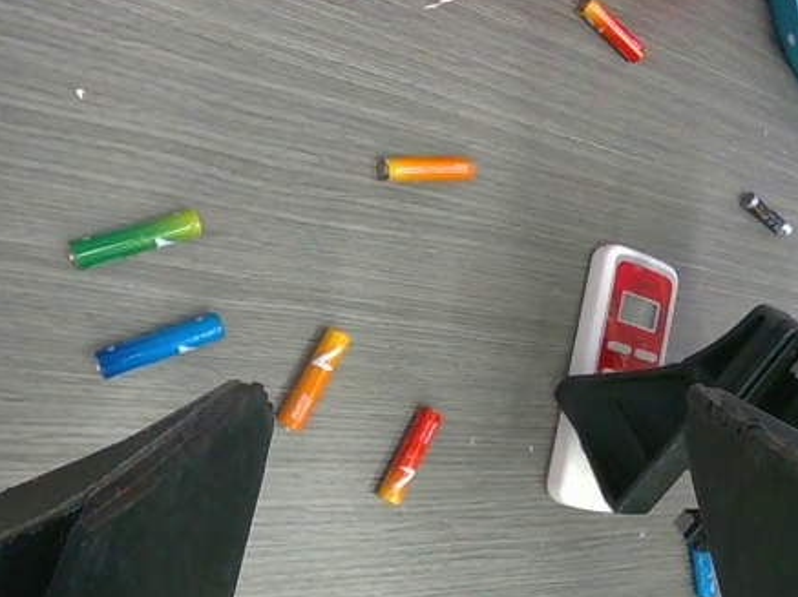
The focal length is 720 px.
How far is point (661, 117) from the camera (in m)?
0.401
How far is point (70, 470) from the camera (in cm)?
10.0
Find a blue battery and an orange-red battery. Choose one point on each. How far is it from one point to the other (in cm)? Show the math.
Blue battery: at (181, 338), depth ≈ 25.3 cm
Orange-red battery: at (594, 11), depth ≈ 36.1 cm
Difference across the image ≈ 22.9 cm
Depth difference = 36.1 - 25.3 = 10.8 cm
Distance = √(difference across the image² + depth difference²) = √(22.9² + 10.8²) = 25.3 cm
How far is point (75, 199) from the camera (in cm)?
24.3
